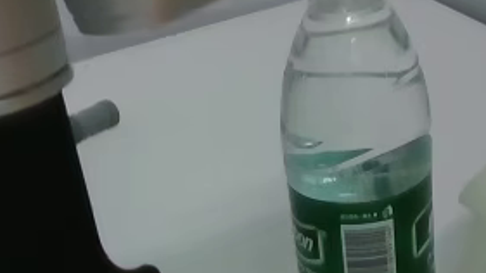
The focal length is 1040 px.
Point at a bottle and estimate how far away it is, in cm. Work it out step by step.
Location: (355, 107)
Edges: (284, 143), (427, 135)
Size in the image = sqrt((427 - 284)^2 + (143 - 135)^2) = 143 px
Real size ≈ 5.6 cm
Depth = focal length * real size / size in the image = 1040 * 5.6 / 143 = 40.7 cm
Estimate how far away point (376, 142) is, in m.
0.40
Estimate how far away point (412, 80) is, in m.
0.41
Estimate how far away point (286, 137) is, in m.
0.42
